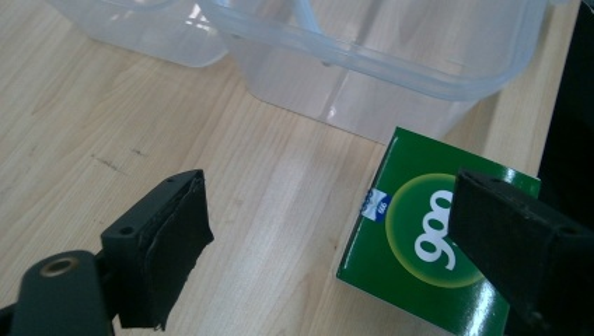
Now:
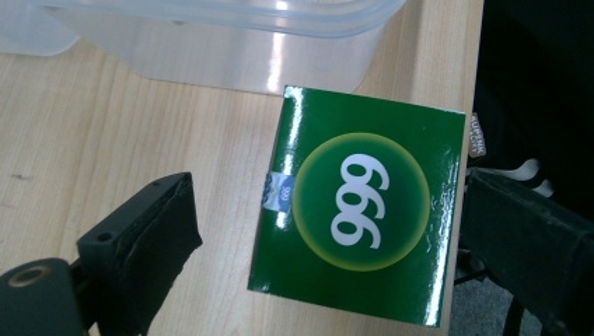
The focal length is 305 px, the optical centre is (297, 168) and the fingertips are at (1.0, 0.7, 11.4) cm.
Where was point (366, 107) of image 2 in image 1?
[458, 156]
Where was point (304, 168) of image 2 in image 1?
[400, 192]
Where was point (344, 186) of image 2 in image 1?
[431, 213]
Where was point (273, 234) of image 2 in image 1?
[367, 238]
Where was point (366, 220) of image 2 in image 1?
[445, 244]
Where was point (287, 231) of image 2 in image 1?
[378, 238]
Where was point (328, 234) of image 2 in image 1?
[412, 248]
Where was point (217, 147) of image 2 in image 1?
[304, 167]
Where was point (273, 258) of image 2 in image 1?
[363, 257]
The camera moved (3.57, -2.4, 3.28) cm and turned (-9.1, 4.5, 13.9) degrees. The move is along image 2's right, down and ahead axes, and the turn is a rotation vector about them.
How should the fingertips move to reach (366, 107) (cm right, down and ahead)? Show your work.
Match in image 1: (458, 156)
Lens distortion: small
Corrected for the turn = (458, 156) rotated by (9.1, -4.5, -13.9) degrees = (420, 73)
Parallax in x = 420 - 366 = 54 px
Pixels from centre = 420 - 297 = 123 px
Depth = (focal length · move right - pixels from centre · move ahead) / parallax = (305 · 3.57 - 123 · 3.28) / 54 = (1088.85 - 403.44) / 54 = 685.41 / 54 = 12.7 cm
Right of the camera = (x - centre x) · depth / focal length = (366 - 297) · 12.7 / 305 = 2.9 cm
Down from the camera = (y - centre y) · depth / focal length = (107 - 168) · 12.7 / 305 = -2.5 cm
From the fingertips = (right, down, depth) - fingertips = (2.9, -2.5, 12.7) - (1.0, 0.7, 11.4) = (1.9, -3.2, 1.3) cm
Between the fingers? no
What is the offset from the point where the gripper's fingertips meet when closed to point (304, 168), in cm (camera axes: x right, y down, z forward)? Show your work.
Match in image 1: (400, 192)
Lens distortion: small
Corrected for the turn = (400, 192) rotated by (9.1, -4.5, -13.9) degrees = (372, 122)
Parallax in x = 372 - 304 = 68 px
Pixels from centre = 372 - 297 = 75 px
Depth = (focal length · move right - pixels from centre · move ahead) / parallax = (305 · 3.57 - 75 · 3.28) / 68 = (1088.85 - 246) / 68 = 842.85 / 68 = 12.4 cm
Right of the camera = (x - centre x) · depth / focal length = (304 - 297) · 12.4 / 305 = 0.3 cm
Down from the camera = (y - centre y) · depth / focal length = (168 - 168) · 12.4 / 305 = 0.0 cm
From the fingertips = (right, down, depth) - fingertips = (0.3, 0.0, 12.4) - (1.0, 0.7, 11.4) = (-0.7, -0.7, 1.0) cm
Between the fingers? maybe
